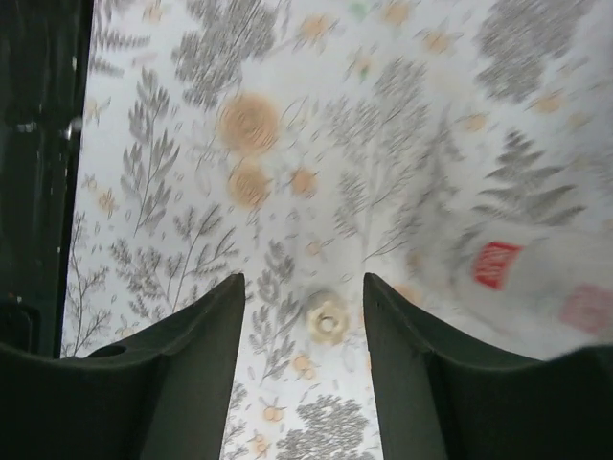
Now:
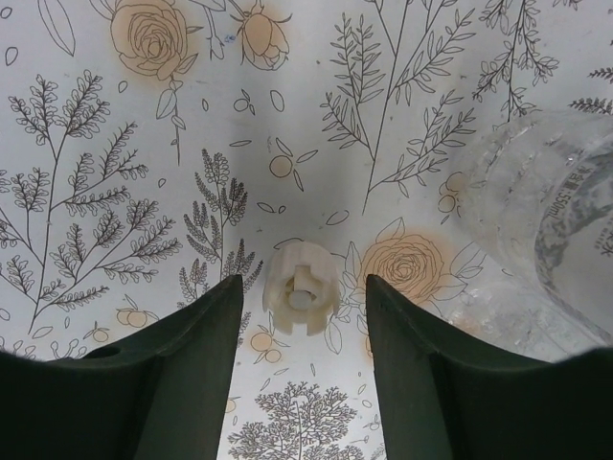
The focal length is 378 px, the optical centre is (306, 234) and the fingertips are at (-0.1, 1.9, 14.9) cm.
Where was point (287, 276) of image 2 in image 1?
[317, 314]
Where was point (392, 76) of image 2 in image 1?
[371, 198]
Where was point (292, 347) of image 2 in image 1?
[322, 366]
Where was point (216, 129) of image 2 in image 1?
[278, 229]
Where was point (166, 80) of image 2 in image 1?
[253, 205]
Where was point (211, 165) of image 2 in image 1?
[274, 248]
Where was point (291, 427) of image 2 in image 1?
[322, 434]
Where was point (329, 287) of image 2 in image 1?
[344, 321]
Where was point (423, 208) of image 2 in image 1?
[397, 270]
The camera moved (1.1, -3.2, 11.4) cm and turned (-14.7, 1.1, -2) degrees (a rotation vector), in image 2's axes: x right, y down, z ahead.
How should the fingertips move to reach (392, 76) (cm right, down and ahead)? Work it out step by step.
Same point in image 1: (371, 198)
Lens distortion: small
Corrected for the turn = (371, 198) rotated by (14.7, -1.1, 2) degrees = (370, 98)
Disparity in x = 370 - 392 = -22 px
Pixels from centre = 370 - 306 = 64 px
Depth = (focal length · move right - pixels from centre · move ahead) / disparity = (378 · 1.1 - 64 · 11.4) / (-22) = (415.8 - 729.6) / (-22) = -313.8 / (-22) = 14.3 cm
Right of the camera = (x - centre x) · depth / focal length = (392 - 306) · 14.3 / 378 = 3.3 cm
Down from the camera = (y - centre y) · depth / focal length = (76 - 234) · 14.3 / 378 = -6.0 cm
From the fingertips = (right, down, depth) - fingertips = (3.3, -6.0, 14.3) - (-0.1, 1.9, 14.9) = (3.4, -7.9, -0.6) cm
Between the fingers? no
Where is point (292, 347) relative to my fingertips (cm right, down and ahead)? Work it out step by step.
Same point in image 1: (322, 366)
Lens distortion: small
Corrected for the turn = (322, 366) rotated by (14.7, -1.1, 2) degrees = (311, 264)
Disparity in y = 264 - 347 = -83 px
Pixels from centre = 264 - 234 = 30 px
Depth = (focal length · move down - pixels from centre · move ahead) / disparity = (378 · (-3.2) - 30 · 11.4) / (-83) = (-1209.6 - 342) / (-83) = -1551.6 / (-83) = 18.7 cm
Right of the camera = (x - centre x) · depth / focal length = (292 - 306) · 18.7 / 378 = -0.7 cm
Down from the camera = (y - centre y) · depth / focal length = (347 - 234) · 18.7 / 378 = 5.6 cm
From the fingertips = (right, down, depth) - fingertips = (-0.7, 5.6, 18.7) - (-0.1, 1.9, 14.9) = (-0.6, 3.7, 3.8) cm
Between the fingers? no
